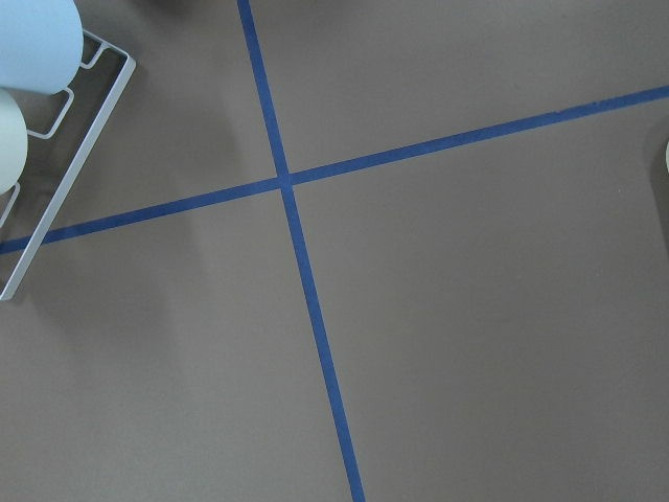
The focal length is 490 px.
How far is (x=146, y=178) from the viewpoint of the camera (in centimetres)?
40.6

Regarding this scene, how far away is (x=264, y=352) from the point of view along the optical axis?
40.3cm

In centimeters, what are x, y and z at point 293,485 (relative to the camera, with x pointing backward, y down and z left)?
(-40.0, 19.1, 3.4)

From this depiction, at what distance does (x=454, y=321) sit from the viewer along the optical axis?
0.402 m

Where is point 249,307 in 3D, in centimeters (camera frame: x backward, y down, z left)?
(-40.3, 4.5, 7.1)

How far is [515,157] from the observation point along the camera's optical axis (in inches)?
15.91

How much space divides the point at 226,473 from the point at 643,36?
503mm

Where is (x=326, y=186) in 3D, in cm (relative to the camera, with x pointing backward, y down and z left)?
(-40.5, -5.6, 0.7)

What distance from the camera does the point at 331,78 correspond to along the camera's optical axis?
40.6 centimetres

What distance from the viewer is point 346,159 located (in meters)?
0.405

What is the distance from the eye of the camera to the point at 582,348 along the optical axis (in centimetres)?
40.1

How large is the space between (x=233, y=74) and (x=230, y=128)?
45 mm

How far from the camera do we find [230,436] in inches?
15.81

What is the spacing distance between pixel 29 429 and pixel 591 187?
50.8 centimetres

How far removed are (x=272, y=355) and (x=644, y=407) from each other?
310mm

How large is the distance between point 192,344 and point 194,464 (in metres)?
0.099

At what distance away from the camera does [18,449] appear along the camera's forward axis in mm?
402

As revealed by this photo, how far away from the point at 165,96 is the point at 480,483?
414mm
